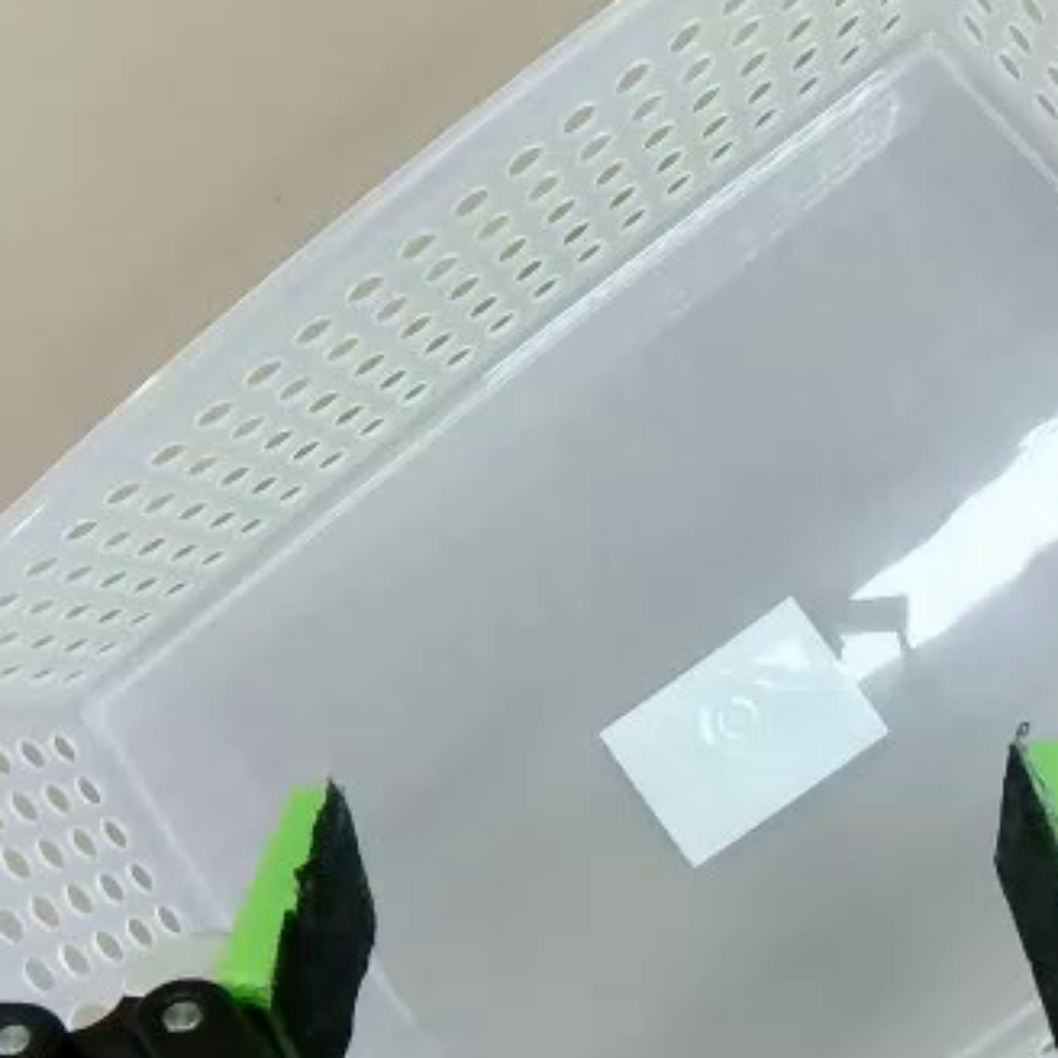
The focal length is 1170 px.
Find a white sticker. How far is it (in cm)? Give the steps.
Pixel: (740, 756)
Edges: (645, 804), (839, 665)
Span in the image = sqrt((839 - 645)^2 + (804 - 665)^2) = 239 px
Real span ≈ 5.0 cm
Depth = focal length * real span / span in the image = 1170 * 5.0 / 239 = 24.5 cm
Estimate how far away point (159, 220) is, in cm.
27.4
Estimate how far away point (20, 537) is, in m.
0.194
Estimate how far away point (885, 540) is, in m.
0.239
